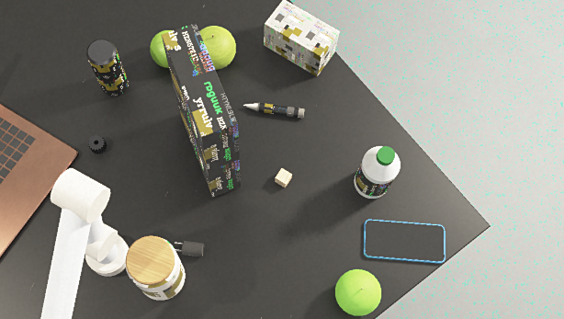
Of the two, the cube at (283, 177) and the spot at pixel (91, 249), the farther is the cube at (283, 177).
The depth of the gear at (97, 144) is 1.23 metres.
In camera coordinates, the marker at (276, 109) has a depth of 1.28 metres.
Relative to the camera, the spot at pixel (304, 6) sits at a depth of 2.14 metres.
